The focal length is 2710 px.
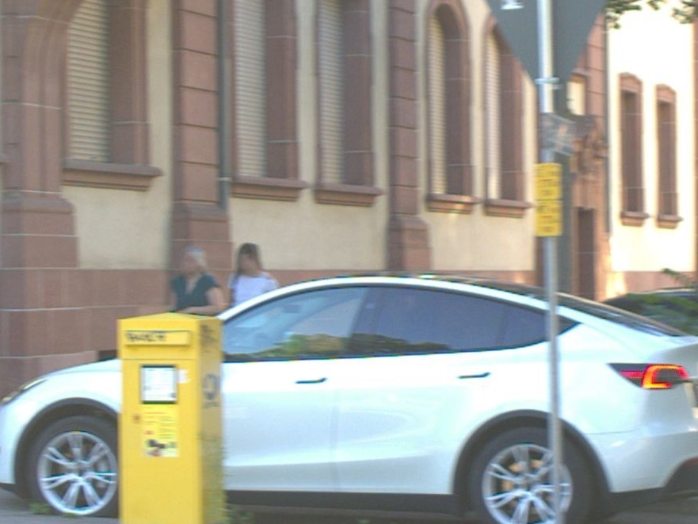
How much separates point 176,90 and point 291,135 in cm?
382

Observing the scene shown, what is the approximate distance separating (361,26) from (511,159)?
582cm

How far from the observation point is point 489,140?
36.7 meters

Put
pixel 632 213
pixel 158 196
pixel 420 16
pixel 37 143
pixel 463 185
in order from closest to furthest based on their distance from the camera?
1. pixel 37 143
2. pixel 158 196
3. pixel 420 16
4. pixel 463 185
5. pixel 632 213

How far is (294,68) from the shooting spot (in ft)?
98.6

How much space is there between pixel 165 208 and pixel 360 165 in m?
6.59

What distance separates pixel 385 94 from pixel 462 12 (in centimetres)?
418

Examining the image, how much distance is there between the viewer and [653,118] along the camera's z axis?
4666 centimetres

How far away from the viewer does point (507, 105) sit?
37.6 meters

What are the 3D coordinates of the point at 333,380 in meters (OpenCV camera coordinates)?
(-0.10, 0.72, 16.64)

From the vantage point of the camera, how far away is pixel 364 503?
16.8 meters

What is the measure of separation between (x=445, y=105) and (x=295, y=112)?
16.7 feet

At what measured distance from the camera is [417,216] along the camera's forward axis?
33.4 metres

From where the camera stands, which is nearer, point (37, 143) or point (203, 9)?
point (37, 143)

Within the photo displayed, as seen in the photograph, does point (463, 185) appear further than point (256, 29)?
Yes

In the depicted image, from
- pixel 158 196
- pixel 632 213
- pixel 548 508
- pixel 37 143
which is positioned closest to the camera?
pixel 548 508

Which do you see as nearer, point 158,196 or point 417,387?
point 417,387

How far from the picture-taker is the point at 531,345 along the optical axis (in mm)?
16430

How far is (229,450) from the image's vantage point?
15511 mm

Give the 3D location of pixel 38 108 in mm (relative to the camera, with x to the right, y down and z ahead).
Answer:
(-2660, -1311, 23186)

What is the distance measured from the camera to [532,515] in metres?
16.2

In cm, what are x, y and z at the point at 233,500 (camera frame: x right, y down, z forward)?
(-66, 136, 1552)

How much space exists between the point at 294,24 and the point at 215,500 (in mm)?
15136
